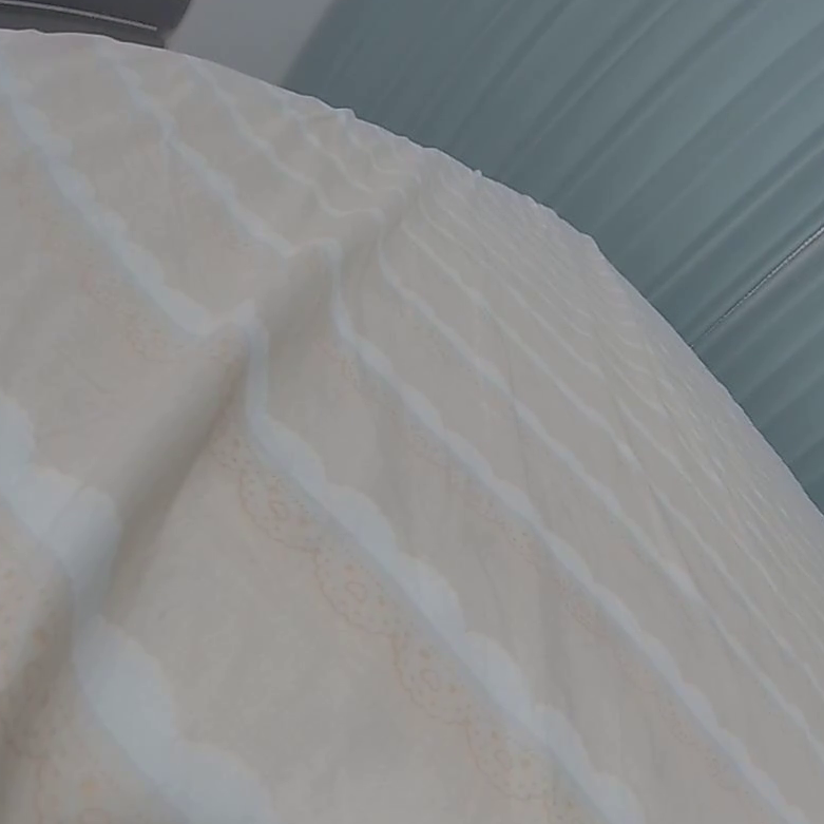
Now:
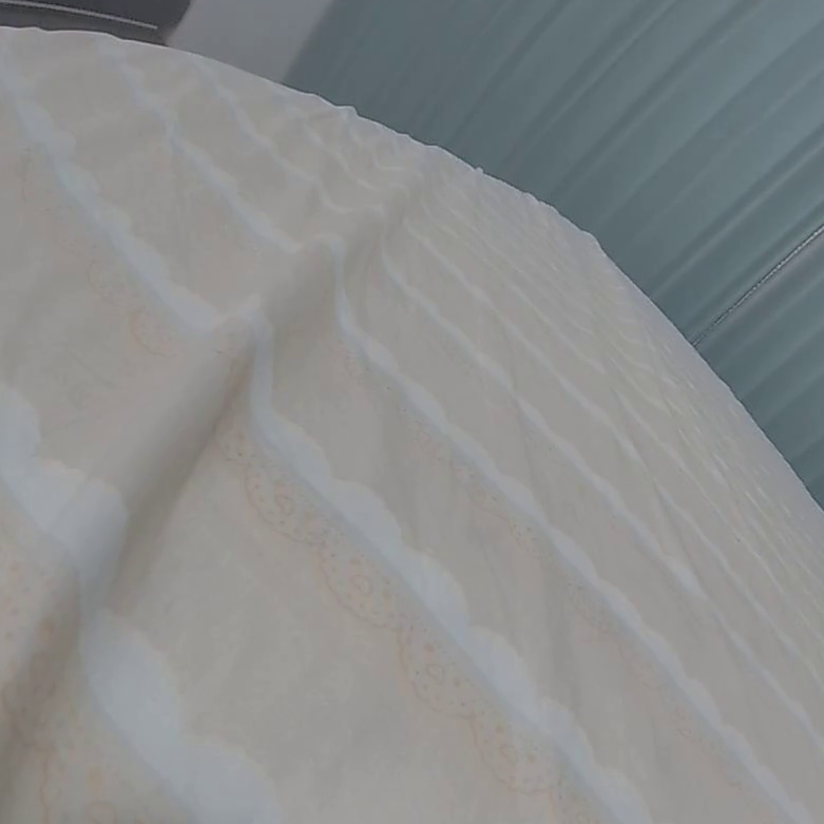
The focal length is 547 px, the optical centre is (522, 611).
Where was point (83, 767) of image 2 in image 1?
[78, 774]
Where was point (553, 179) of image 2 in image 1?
[551, 182]
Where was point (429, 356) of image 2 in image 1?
[426, 360]
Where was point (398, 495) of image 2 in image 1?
[393, 500]
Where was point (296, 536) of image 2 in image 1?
[291, 542]
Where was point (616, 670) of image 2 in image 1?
[612, 675]
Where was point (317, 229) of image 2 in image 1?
[313, 233]
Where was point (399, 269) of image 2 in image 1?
[396, 273]
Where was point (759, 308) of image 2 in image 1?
[757, 311]
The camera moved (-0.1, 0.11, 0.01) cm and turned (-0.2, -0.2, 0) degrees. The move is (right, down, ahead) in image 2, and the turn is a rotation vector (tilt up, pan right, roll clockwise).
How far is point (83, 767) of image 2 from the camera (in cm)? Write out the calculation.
Same point in image 1: (78, 774)
Lens distortion: too large to triangulate
Depth ≈ 7.5 cm
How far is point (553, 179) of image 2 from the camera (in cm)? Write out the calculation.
Same point in image 1: (551, 182)
Lens distortion: too large to triangulate
Depth ≈ 123.7 cm
